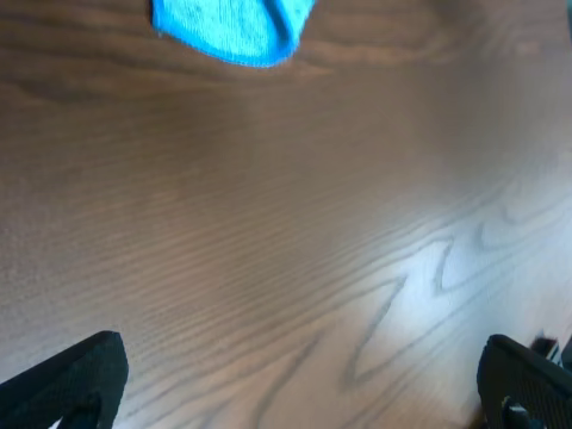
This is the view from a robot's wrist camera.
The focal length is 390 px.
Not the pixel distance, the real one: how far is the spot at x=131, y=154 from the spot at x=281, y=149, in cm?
Roughly 9.9 centimeters.
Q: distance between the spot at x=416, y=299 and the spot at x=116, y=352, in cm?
That's roughly 30.7 centimeters.
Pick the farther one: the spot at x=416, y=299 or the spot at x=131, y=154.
The spot at x=416, y=299 is further away.
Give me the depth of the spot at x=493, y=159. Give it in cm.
I'd say 46.4 centimeters.
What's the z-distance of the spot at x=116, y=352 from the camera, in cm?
It's about 9.4 centimeters away.
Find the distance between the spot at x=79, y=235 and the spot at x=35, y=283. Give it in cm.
Straight line: 2.7 centimeters.
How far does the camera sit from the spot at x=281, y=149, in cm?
That's 26.3 centimeters.
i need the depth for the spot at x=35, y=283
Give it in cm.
It's roughly 17.4 centimeters from the lens.
